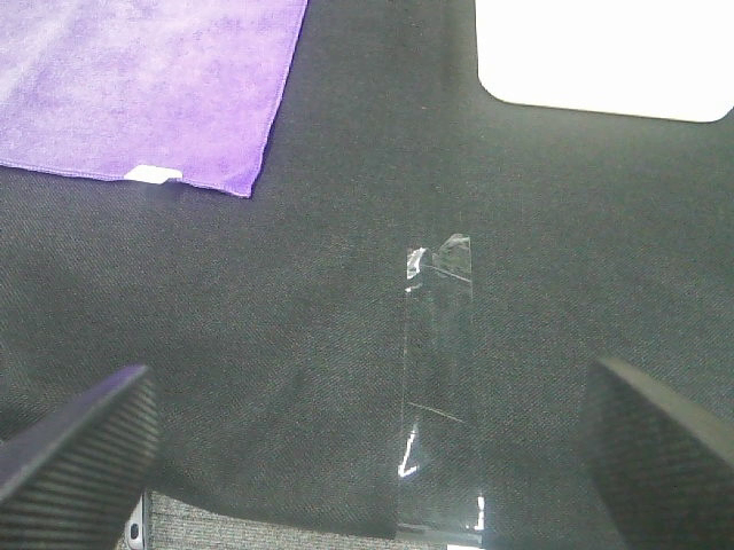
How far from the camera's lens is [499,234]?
0.41 m

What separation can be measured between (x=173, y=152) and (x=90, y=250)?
0.10 m

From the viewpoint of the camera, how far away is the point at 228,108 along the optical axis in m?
0.46

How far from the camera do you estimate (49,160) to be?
1.379 feet

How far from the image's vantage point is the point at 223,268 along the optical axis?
14.88 inches

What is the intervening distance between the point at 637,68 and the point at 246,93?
0.35 m

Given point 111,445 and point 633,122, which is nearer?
point 111,445

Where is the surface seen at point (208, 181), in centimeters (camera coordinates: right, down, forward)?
(-11.6, -5.4, 41.8)

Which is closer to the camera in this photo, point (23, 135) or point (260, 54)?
point (23, 135)

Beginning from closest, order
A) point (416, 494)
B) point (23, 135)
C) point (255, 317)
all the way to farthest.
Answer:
1. point (416, 494)
2. point (255, 317)
3. point (23, 135)

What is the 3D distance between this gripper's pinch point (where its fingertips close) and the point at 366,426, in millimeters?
217

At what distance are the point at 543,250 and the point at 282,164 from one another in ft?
0.66

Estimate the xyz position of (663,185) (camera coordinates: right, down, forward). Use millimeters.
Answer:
(228, -54, 446)

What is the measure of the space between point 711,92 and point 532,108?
16.7 cm

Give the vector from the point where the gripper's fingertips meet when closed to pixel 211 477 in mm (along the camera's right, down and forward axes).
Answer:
(-83, 87, 186)

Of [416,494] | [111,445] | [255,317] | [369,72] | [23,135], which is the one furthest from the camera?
[369,72]

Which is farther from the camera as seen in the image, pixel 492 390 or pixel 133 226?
pixel 133 226

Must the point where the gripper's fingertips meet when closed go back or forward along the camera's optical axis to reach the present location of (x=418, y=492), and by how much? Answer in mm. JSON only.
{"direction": "forward", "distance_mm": 190}

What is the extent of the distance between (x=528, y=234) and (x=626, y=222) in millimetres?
76

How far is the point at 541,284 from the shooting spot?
1.274ft

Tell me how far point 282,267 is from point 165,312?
78 mm

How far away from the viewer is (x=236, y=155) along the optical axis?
0.44 m

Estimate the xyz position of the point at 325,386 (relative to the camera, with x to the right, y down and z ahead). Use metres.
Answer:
(-0.025, 0.078, 0.338)

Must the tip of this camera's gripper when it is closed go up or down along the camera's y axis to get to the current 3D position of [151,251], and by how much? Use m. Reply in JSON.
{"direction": "up", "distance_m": 0.034}

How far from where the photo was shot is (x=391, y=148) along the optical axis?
1.471 ft

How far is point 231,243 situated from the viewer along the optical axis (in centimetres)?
39.0

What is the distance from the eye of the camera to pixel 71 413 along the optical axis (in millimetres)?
95
